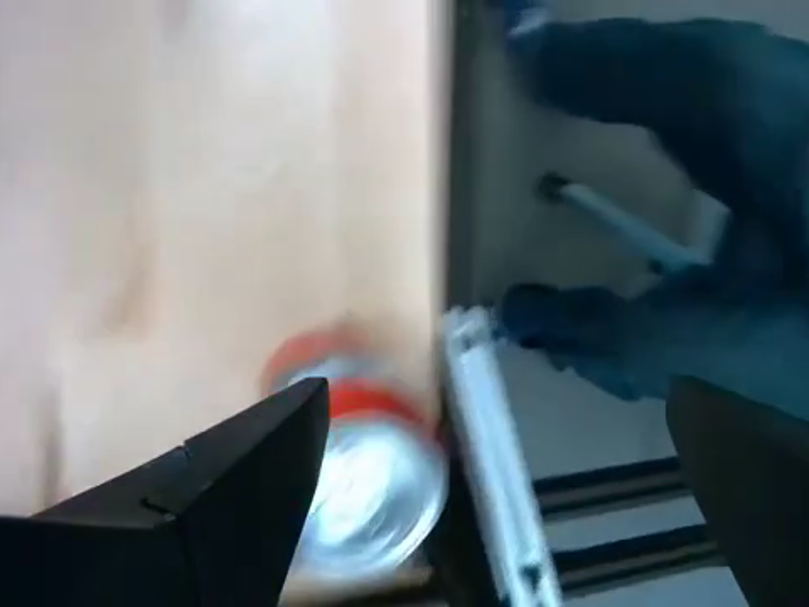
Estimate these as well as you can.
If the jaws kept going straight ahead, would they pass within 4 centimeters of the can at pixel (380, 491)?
No.
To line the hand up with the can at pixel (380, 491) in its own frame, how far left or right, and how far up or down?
Left 0.036 meters; down 0.070 meters.
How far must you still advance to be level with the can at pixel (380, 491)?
Around 0.060 meters.
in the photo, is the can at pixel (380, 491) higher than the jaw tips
No.
